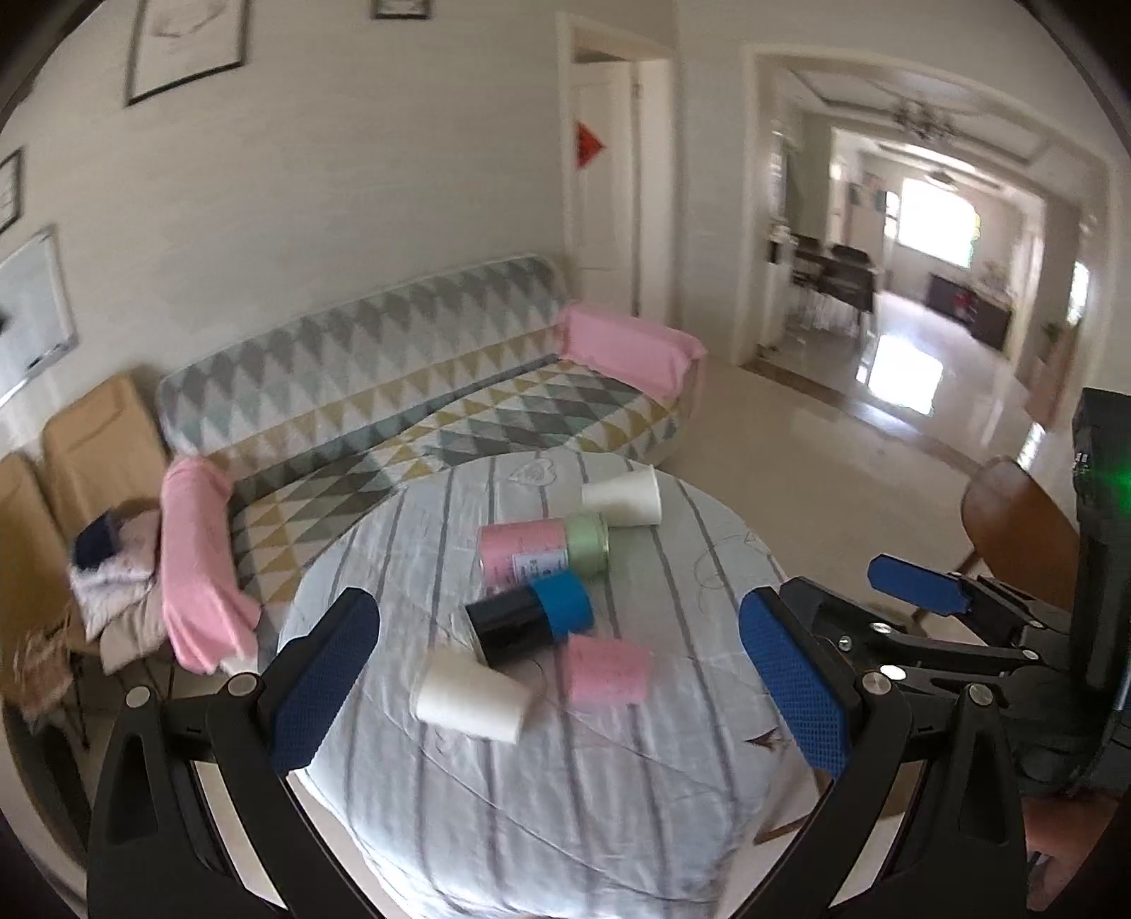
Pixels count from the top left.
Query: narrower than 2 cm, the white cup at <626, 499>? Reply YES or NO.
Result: NO
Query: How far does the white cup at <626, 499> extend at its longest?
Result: 9 cm
